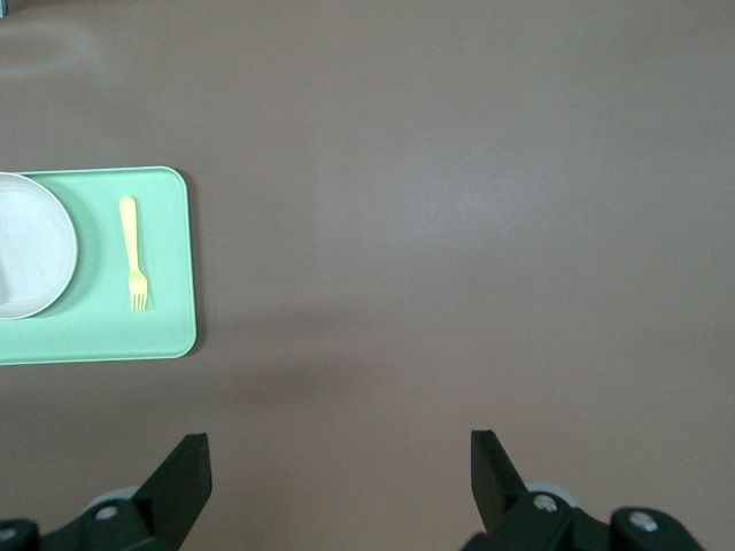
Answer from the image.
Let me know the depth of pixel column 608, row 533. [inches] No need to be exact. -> Its depth is about 4 in.
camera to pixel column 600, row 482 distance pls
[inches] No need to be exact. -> It's roughly 25 in from the lens.
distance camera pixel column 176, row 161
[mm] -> I'd say 610 mm.
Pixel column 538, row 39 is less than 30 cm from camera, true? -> no
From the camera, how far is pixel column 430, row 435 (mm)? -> Looks like 629 mm.
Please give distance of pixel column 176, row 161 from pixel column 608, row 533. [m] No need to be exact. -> It comes to 0.64 m.
